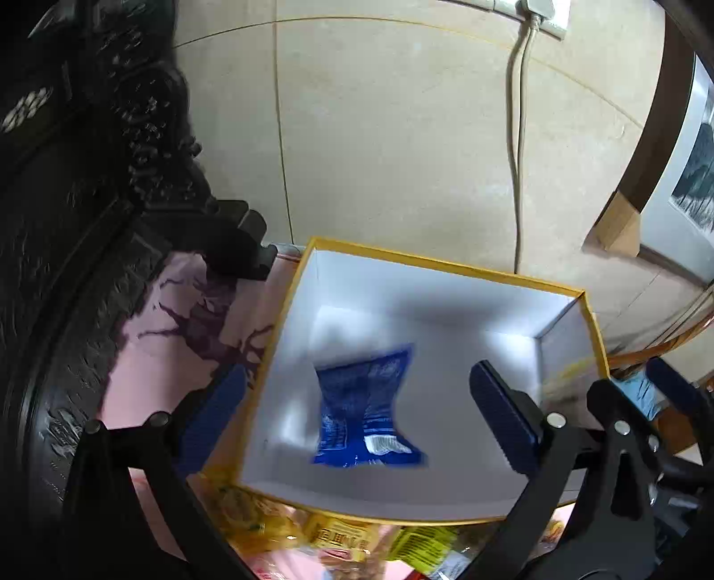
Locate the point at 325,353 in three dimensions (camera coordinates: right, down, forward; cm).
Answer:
(-3.6, 8.2, 31.7)

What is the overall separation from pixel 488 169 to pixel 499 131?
5.4cm

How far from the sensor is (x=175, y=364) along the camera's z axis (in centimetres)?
28.6

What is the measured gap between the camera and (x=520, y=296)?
266 millimetres

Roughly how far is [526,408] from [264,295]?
34.6 cm

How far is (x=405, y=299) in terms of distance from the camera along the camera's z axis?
0.31m

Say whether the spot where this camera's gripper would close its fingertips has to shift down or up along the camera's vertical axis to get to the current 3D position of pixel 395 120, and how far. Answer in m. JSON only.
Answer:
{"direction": "up", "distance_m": 0.214}

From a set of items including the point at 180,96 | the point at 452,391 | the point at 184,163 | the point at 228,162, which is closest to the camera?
the point at 180,96

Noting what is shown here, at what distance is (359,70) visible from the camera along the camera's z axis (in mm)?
220

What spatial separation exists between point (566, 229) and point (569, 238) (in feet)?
0.07

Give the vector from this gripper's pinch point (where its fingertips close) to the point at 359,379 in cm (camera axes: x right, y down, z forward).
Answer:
(0.4, 7.0, 15.8)

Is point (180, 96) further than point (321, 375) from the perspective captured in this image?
No

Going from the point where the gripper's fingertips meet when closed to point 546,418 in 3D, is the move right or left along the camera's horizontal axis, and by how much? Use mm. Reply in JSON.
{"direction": "right", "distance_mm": 61}

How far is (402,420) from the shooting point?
0.884ft

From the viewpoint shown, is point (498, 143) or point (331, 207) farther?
point (331, 207)

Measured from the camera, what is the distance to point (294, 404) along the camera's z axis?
26.9cm

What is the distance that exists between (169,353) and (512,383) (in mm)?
448

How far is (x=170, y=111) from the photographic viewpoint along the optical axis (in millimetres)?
185

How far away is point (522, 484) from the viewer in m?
0.21

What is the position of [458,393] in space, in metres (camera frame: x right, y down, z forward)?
(0.121, 0.129, 0.290)

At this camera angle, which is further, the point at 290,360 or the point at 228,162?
the point at 228,162

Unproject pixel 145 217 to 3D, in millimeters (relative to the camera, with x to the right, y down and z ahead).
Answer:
(-296, -93, 294)

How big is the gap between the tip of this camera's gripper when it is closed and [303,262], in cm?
13.7

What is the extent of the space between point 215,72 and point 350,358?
382mm

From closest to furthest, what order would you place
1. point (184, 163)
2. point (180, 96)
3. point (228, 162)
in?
point (180, 96)
point (184, 163)
point (228, 162)

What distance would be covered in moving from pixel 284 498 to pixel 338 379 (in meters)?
0.17

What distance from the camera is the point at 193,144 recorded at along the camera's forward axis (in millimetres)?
224
